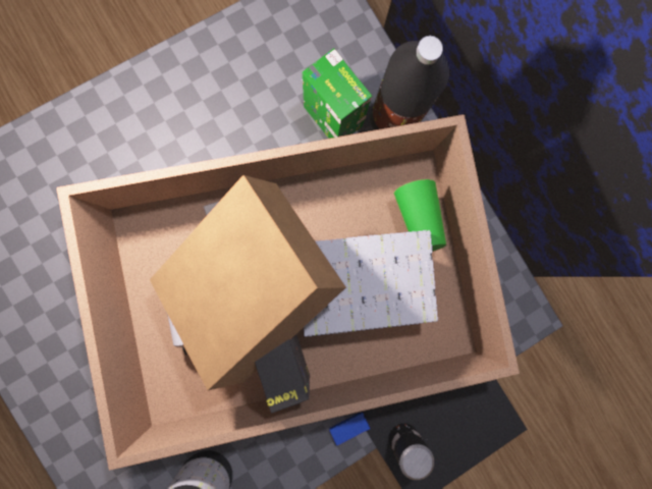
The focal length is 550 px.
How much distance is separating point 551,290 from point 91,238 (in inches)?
62.36

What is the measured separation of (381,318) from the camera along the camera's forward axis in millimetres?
854

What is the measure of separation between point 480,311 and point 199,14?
1.551 m

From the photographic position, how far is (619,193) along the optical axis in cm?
92.8

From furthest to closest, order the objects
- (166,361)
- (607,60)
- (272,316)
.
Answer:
(166,361), (607,60), (272,316)

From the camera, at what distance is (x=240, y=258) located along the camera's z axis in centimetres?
73.7

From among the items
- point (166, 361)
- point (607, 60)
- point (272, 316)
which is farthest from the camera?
point (166, 361)

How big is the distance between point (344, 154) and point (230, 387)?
0.442m

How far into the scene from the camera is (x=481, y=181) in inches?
59.07

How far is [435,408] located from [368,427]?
126 millimetres

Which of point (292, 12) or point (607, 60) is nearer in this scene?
point (607, 60)

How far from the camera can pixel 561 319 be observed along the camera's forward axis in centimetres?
191.1

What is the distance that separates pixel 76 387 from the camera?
95.5 centimetres

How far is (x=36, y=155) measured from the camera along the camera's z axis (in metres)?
0.976

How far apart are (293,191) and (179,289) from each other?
28.7 cm

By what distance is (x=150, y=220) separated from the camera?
0.971 meters

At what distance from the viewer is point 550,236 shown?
128.1 centimetres

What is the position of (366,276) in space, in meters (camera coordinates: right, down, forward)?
(0.063, 0.050, 0.850)

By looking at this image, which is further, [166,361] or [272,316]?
[166,361]

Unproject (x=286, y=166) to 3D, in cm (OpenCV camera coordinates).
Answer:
(-6.2, -12.6, 89.2)

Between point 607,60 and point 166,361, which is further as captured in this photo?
point 166,361

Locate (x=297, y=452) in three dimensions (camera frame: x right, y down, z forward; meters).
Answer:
(-0.047, 0.361, 0.956)

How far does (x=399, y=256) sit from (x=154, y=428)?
494 mm
